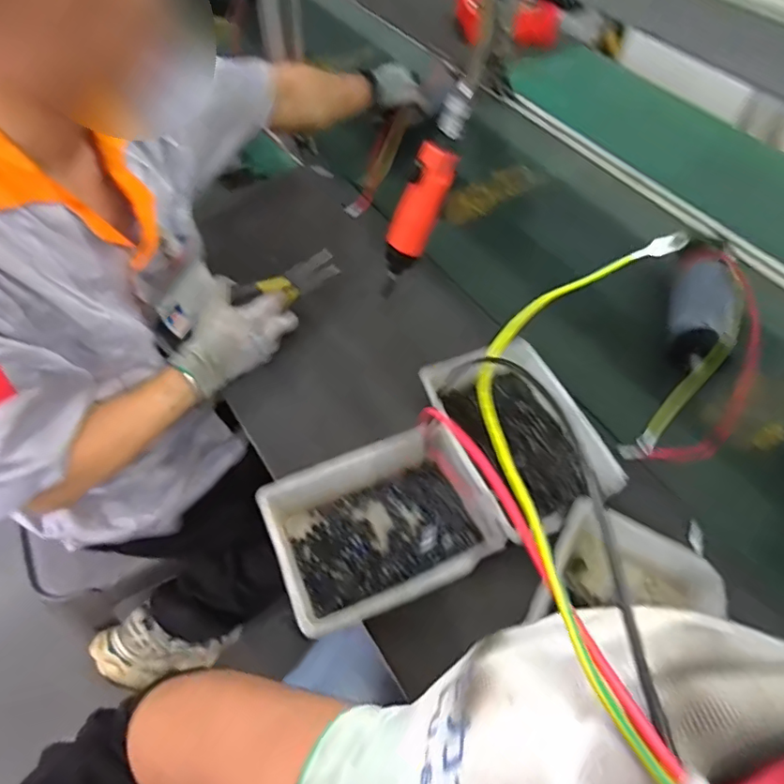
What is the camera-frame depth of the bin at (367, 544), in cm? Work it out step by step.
Opposite edges: (280, 571), (487, 489)
Physical span parallel to the image plane ≈ 22.2 cm
Span in pixels = sqrt((487 - 280)^2 + (571 - 489)^2) = 223 px
Focal length ≈ 540 px
Depth = focal length * physical span / span in pixels = 540 * 22.2 / 223 = 53.8 cm
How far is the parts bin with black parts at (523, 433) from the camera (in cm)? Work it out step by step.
Opposite edges: (423, 366), (558, 531)
Physical span parallel to the image plane ≈ 23.2 cm
Span in pixels = sqrt((558 - 423)^2 + (531 - 366)^2) = 213 px
Depth = focal length * physical span / span in pixels = 540 * 23.2 / 213 = 58.8 cm
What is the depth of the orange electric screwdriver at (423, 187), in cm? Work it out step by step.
Opposite edges: (467, 84), (383, 294)
Physical span parallel to the image plane ≈ 26.6 cm
Span in pixels = sqrt((467 - 383)^2 + (294 - 84)^2) = 226 px
Depth = focal length * physical span / span in pixels = 540 * 26.6 / 226 = 63.6 cm
